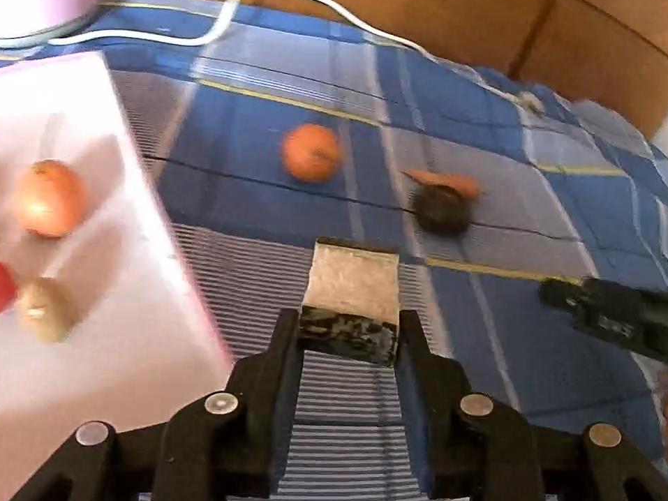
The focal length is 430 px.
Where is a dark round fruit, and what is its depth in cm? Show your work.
Position in the image: (440, 208)
Endpoints: (412, 210), (470, 210)
Apparent size = 470 - 412 = 58 px
Actual size ~ 4.2 cm
Distance = focal length * actual size / apparent size = 430 * 4.2 / 58 = 31.1 cm
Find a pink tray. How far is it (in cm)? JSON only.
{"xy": [1, 413], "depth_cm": 12.2}
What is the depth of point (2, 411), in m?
0.122
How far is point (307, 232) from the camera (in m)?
0.261
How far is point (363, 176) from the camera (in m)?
0.321
